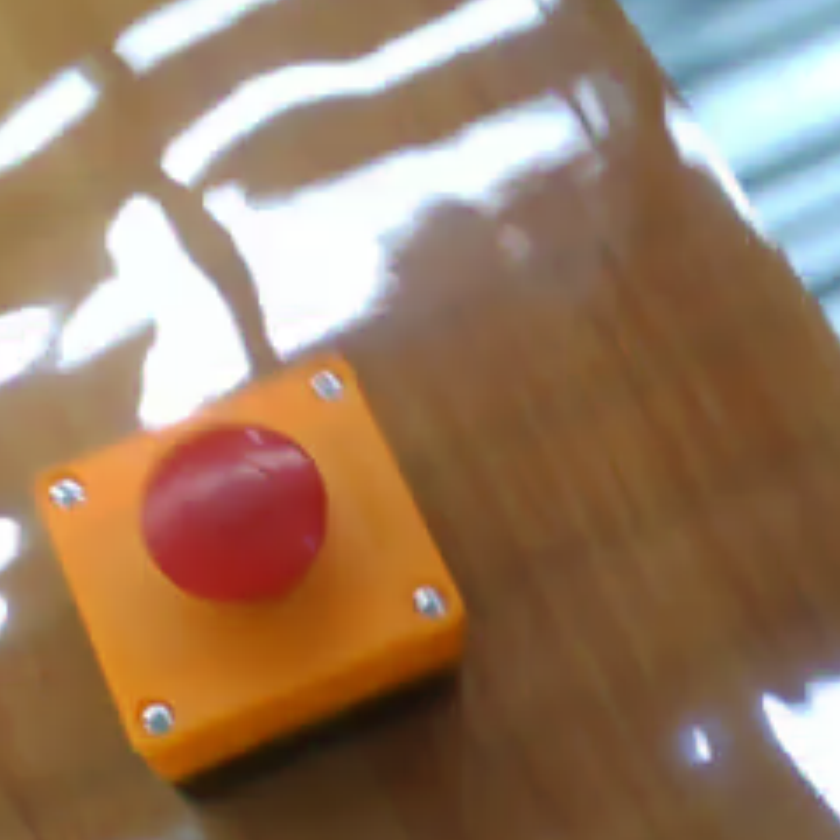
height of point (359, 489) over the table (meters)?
Its height is 0.063 meters.

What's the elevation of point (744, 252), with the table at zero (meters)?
It's 0.000 meters up.

